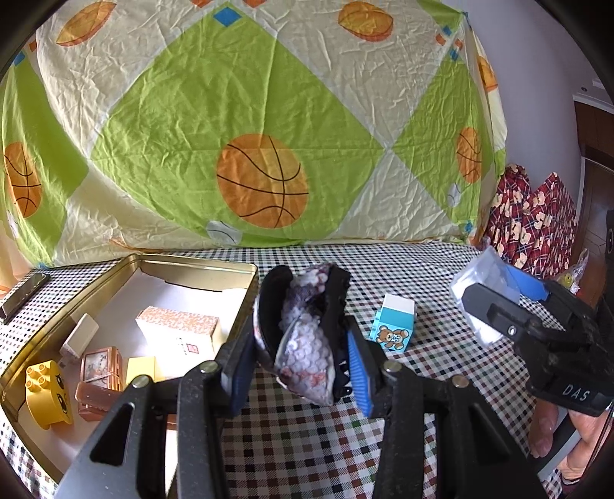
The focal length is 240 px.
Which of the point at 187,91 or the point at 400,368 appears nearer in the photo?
the point at 400,368

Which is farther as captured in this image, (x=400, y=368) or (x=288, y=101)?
(x=288, y=101)

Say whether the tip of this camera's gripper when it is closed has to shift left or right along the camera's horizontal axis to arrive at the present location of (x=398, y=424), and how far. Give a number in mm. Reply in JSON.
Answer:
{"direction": "right", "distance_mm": 28}

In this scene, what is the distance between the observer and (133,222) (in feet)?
1.09

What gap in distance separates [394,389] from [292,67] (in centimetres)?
42.2

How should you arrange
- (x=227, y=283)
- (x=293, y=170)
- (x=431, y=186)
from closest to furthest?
(x=227, y=283) → (x=293, y=170) → (x=431, y=186)

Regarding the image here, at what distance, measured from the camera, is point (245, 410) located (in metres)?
0.15

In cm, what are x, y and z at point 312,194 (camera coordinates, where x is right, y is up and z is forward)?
(2.2, 11.8, 39.4)

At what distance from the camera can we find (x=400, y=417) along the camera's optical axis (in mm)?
52

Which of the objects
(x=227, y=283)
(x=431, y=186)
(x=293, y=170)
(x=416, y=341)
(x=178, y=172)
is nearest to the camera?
(x=416, y=341)

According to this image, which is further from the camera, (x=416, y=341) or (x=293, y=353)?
(x=416, y=341)

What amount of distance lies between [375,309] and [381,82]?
0.41 meters

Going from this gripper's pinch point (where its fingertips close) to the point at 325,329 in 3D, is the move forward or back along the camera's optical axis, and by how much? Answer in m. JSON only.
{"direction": "back", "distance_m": 0.032}

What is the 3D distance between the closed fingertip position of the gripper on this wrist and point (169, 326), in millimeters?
114

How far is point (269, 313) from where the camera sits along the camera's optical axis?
10.0 cm

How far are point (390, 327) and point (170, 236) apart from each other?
377 millimetres

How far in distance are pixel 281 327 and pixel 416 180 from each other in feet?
1.59

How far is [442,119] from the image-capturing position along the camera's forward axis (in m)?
0.40

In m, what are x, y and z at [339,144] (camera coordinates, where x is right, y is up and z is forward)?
(0.068, 0.206, 0.368)

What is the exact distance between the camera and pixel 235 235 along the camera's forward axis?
40.3 cm

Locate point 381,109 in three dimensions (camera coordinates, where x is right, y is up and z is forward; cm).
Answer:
(15.5, 29.2, 35.9)

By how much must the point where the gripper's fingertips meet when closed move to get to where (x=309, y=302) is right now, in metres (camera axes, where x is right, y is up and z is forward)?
(0.004, 0.016, -0.025)

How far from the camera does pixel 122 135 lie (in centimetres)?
24.5

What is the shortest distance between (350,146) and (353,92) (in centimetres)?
10.7

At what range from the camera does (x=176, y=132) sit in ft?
0.91

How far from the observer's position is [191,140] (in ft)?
0.96

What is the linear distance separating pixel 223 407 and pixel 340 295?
74mm
